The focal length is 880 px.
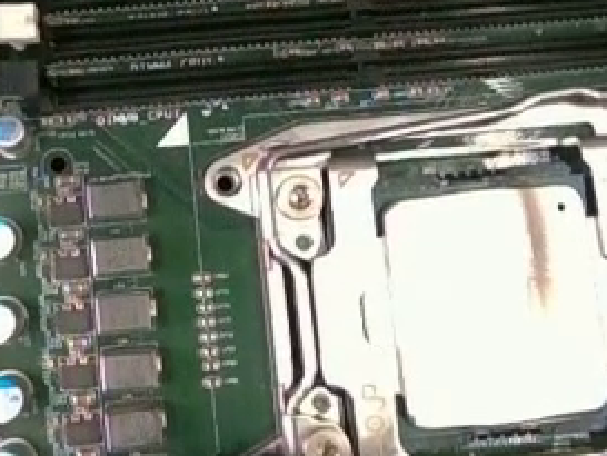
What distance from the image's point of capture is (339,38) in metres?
0.174

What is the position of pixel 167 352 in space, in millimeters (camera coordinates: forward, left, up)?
(167, 26, -23)

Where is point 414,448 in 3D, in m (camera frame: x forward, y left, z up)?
(0.168, -0.020, -0.040)

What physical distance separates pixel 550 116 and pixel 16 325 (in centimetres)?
11.0

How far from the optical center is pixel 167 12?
0.556 ft

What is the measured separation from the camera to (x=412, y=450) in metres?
0.168

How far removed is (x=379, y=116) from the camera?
0.571ft

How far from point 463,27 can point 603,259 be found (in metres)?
0.052

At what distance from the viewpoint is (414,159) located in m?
0.172

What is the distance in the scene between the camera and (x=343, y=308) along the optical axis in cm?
16.7

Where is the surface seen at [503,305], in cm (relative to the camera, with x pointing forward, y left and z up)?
(16.9, -3.6, -1.4)

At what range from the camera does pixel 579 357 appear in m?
0.171

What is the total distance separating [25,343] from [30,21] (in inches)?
2.37

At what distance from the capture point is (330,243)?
16.8cm

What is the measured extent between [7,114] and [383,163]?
0.073 meters

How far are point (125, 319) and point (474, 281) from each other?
6.5 cm

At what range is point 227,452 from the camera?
16.7cm

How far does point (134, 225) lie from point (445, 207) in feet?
0.193
